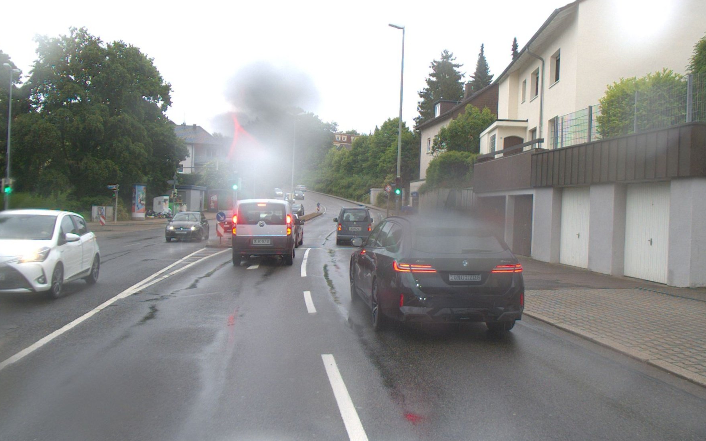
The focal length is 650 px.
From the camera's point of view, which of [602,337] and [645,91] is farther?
[645,91]

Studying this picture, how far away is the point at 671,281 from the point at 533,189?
8.27m

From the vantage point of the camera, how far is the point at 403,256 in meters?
7.39

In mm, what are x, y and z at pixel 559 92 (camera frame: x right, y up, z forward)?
(8756, 5189, 27140)

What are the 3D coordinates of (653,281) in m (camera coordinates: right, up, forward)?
(7.16, -1.39, 15.22)

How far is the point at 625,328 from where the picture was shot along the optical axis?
8.53 meters

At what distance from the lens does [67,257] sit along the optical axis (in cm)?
1179

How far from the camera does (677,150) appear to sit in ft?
46.1

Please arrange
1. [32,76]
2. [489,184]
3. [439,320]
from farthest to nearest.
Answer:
[32,76] → [489,184] → [439,320]

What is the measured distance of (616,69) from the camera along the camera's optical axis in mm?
24467

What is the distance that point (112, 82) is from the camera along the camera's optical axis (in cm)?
6397

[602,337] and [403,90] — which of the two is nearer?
[602,337]

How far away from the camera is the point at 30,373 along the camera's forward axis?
20.1 feet

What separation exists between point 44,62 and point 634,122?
5512 centimetres

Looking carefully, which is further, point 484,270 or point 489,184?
point 489,184

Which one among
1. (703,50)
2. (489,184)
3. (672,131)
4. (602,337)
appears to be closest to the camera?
(602,337)

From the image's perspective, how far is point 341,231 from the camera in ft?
100

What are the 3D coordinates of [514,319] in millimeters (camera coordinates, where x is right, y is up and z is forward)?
(1884, -1102, 7501)

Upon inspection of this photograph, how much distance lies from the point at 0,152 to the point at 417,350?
64757 mm

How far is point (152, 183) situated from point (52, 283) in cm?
6331

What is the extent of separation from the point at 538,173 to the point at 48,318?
16.4 metres

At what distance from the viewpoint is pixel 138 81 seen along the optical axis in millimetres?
70130

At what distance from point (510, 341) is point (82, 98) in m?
57.3
